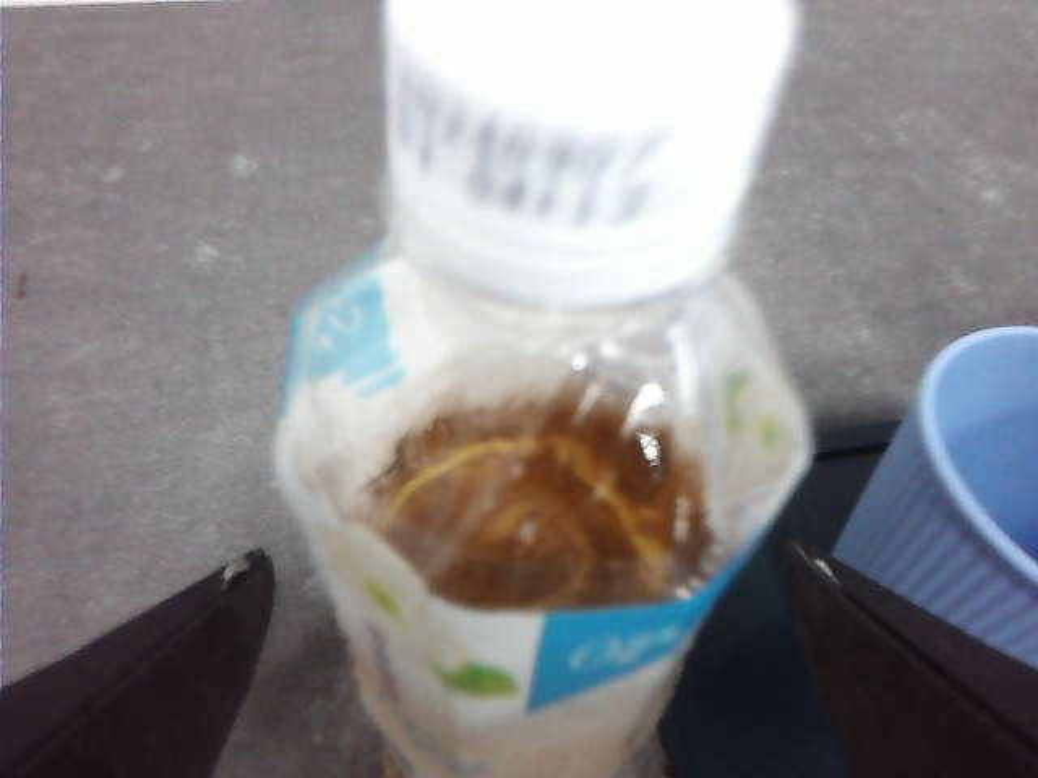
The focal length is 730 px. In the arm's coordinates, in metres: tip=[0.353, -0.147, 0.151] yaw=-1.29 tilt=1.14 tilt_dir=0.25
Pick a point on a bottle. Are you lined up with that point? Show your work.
Bottle: pixel (544, 488)
Where the gripper would land, going straight down: (535, 585)
Error right in the image: about 0.002 m
Error up in the image: about 0.021 m
Image right, in the arm's axes = (cos(yaw), sin(yaw)) = (cos(-1.29), sin(-1.29)) = (0.277, -0.961)
Image up, in the arm's axes = (-sin(yaw), cos(yaw)) = (0.961, 0.277)
Move = error right * image right + error up * image up = 0.002 * (0.277, -0.961) + 0.021 * (0.961, 0.277) = (0.021, 0.004) m
New position = tip + move = (0.353, -0.147) + (0.021, 0.004) = (0.374, -0.143) m
Length of the move = sqrt(0.021^2 + 0.004^2) = 0.021 m
Lined up (within 0.02 m)? 0.021 >= 0.02, so no
